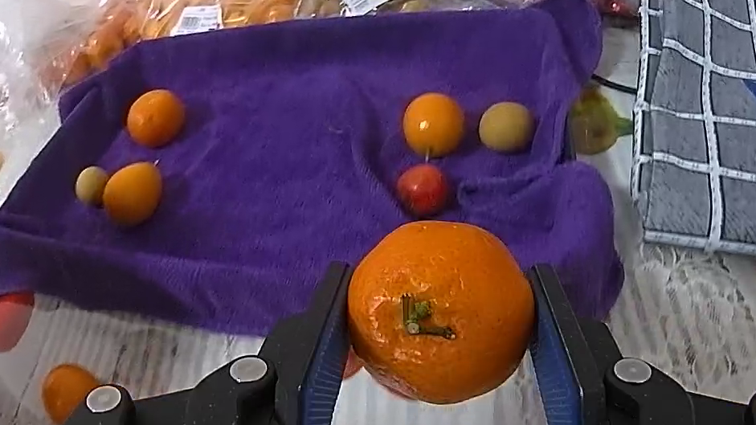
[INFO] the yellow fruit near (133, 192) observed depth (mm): 233
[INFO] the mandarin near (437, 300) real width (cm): 4.0
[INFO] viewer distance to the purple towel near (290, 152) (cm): 27.8
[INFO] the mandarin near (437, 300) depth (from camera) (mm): 95
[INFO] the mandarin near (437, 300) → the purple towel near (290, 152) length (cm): 20.4
